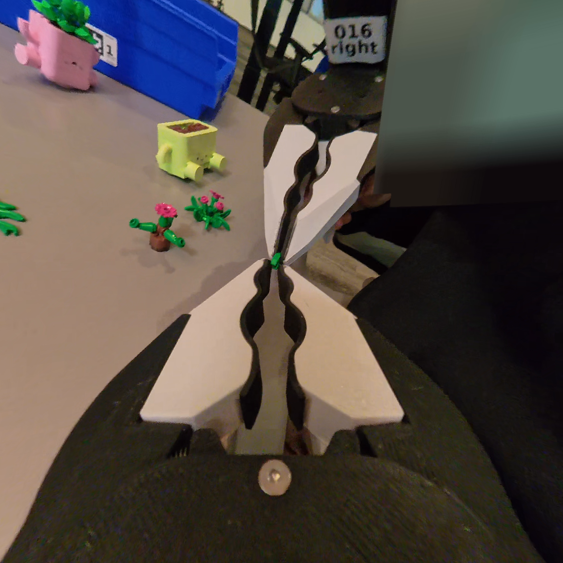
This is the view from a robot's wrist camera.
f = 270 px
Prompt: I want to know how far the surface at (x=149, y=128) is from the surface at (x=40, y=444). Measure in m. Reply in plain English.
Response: Around 0.343 meters, point to point.

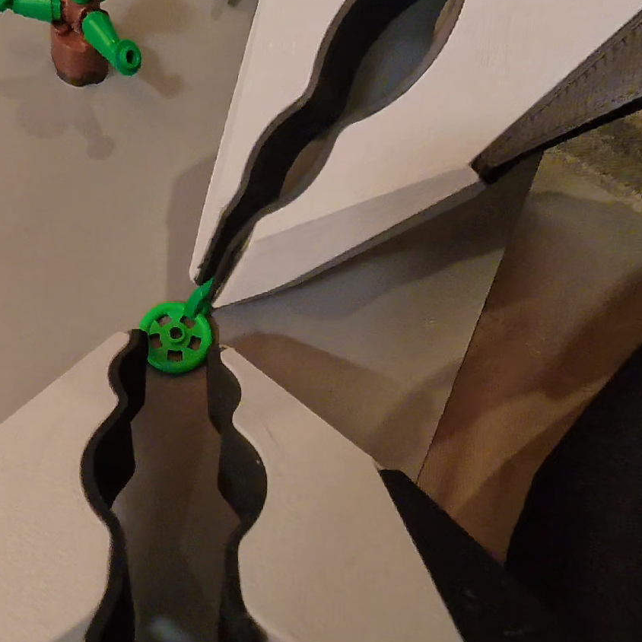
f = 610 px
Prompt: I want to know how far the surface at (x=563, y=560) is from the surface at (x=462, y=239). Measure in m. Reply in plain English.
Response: Around 0.093 meters, point to point.

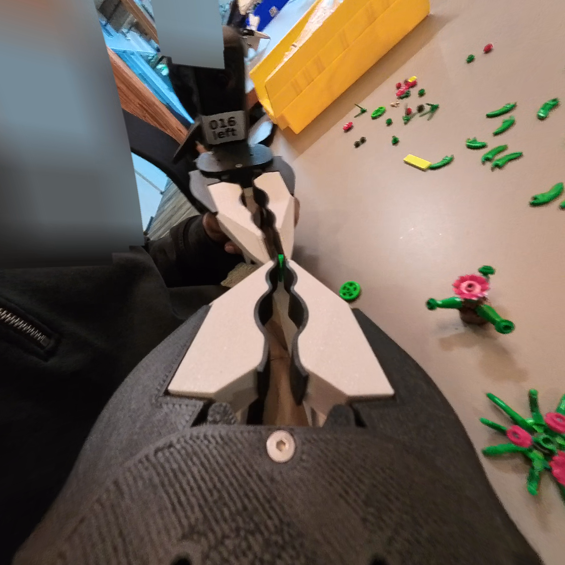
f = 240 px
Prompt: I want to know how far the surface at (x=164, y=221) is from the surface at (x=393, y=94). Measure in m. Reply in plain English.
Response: Around 3.926 meters, point to point.

